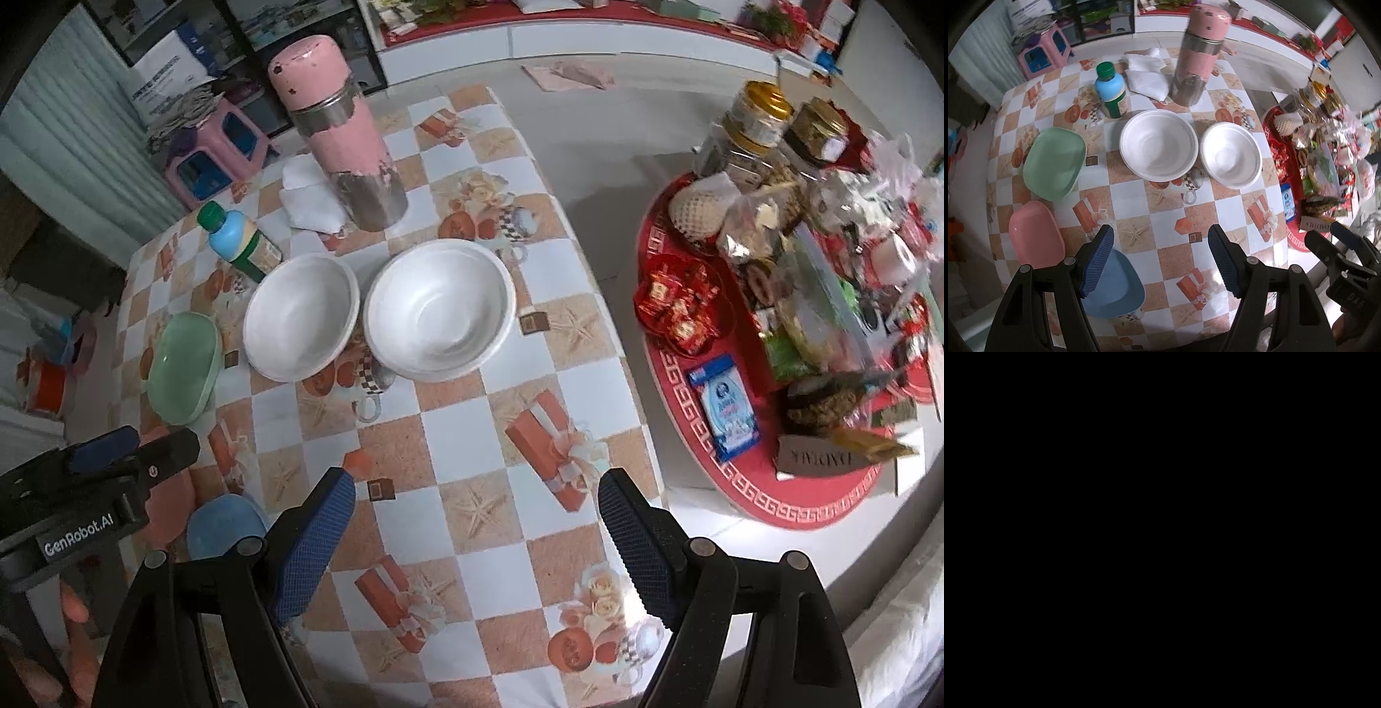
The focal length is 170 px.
Of the tall pink thermos seen at x=1197, y=54 and the green plate seen at x=1055, y=164, which lies nearer to the camera? Use a full sentence. -> Of the tall pink thermos seen at x=1197, y=54 and the green plate seen at x=1055, y=164, the camera is closer to the tall pink thermos.
Of the checkered table seen at x=1164, y=216 and the green-capped bottle seen at x=1111, y=91, which lies nearer to the camera? Use a full sentence. -> Of the checkered table seen at x=1164, y=216 and the green-capped bottle seen at x=1111, y=91, the camera is closer to the green-capped bottle.
Of the pink plate seen at x=1036, y=234 and the point at x=1294, y=253, which lies nearer to the camera? Use a full sentence. -> Of the pink plate seen at x=1036, y=234 and the point at x=1294, y=253, the camera is closer to the pink plate seen at x=1036, y=234.
Checking: how far is the blue plate seen at x=1113, y=284 from my camera right now? Use a full sentence. -> In camera coordinates, the blue plate seen at x=1113, y=284 has a depth of 25.9 centimetres.
Depth to the point at x=1233, y=186, please. Use a full sentence. -> The distance from the camera to the point at x=1233, y=186 is 26.5 centimetres.
